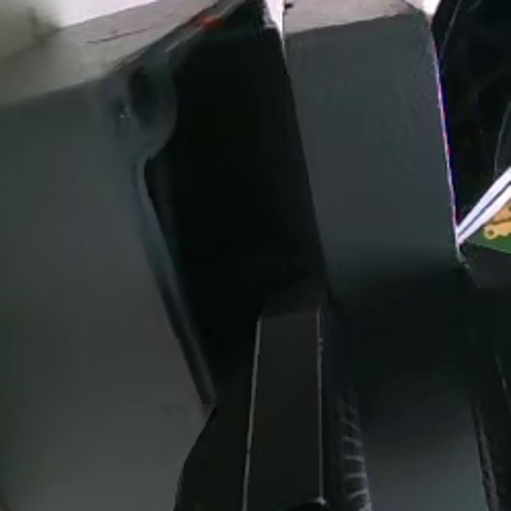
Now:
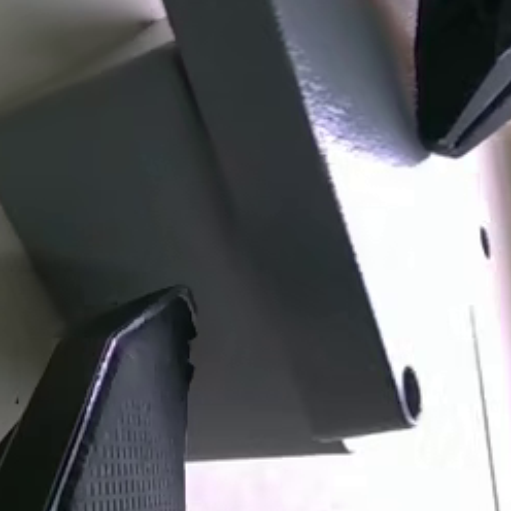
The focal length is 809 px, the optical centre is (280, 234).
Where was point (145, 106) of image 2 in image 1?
moved
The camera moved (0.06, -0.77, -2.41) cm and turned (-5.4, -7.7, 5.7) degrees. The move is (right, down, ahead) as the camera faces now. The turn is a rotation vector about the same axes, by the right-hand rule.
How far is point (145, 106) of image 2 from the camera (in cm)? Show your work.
Same point in image 1: it moved, so can't triangulate
Depth ≈ 10.9 cm
